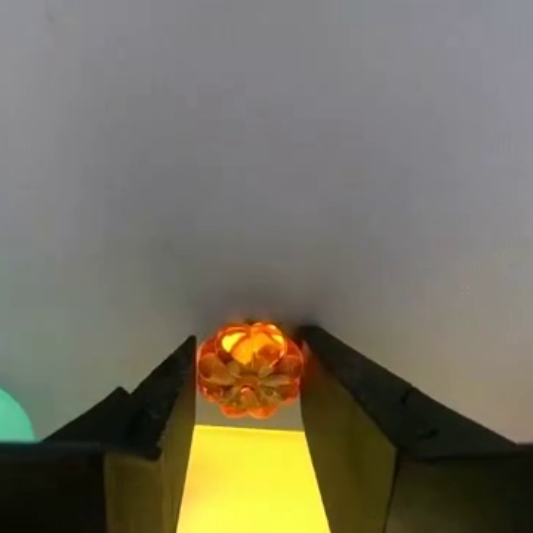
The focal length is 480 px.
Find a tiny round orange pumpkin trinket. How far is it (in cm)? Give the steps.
Position in the image: (250, 367)
Edge pixels: (251, 322), (251, 416)
Size in pixels = 416 - 322 = 94 px
True size: about 2.0 cm
Depth = focal length * true size / size in pixels = 480 * 2.0 / 94 = 10.2 cm
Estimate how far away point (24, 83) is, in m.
0.080
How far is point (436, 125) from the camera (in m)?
0.077
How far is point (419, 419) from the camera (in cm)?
6.6
